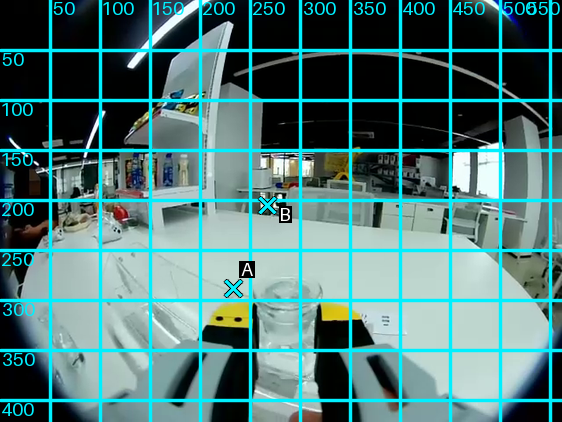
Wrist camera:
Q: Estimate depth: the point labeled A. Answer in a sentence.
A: The point labeled A sits 13.3 inches from the camera.
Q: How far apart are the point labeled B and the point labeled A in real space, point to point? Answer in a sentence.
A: The point labeled B and the point labeled A are 131.2 inches apart.
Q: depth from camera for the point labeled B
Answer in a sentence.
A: From the lens, the point labeled B is about 143.6 inches away.
